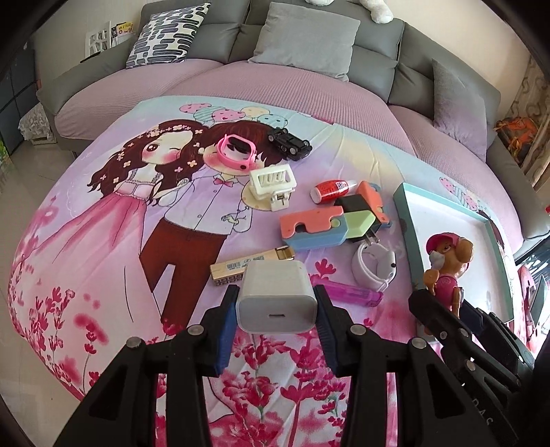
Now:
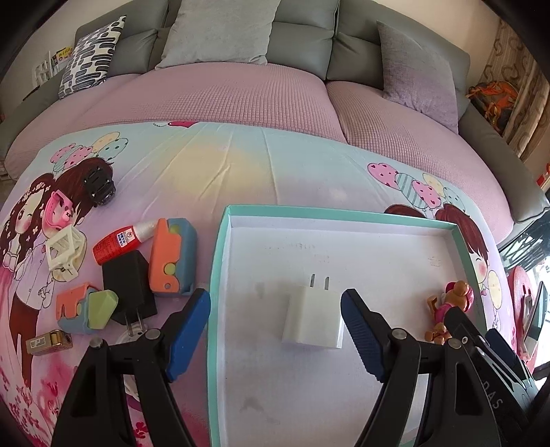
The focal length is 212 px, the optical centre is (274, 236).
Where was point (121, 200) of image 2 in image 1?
[312, 161]
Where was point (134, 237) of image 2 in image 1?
[347, 188]
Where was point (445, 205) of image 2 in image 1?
[479, 210]
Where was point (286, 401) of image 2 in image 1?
hidden
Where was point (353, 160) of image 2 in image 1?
[432, 173]
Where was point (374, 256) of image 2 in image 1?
[453, 226]
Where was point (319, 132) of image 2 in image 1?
[405, 150]
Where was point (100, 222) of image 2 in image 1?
[299, 172]
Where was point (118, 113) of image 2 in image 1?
[241, 91]
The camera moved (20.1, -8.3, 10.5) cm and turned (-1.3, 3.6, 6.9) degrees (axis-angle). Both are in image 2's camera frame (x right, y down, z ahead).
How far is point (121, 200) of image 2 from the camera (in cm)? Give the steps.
Same point in image 1: (312, 161)
Lens distortion: too large to triangulate
Depth ~ 19.5 cm
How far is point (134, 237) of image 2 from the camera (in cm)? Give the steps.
Same point in image 1: (347, 188)
Lens distortion: too large to triangulate
Depth ~ 16.4 cm
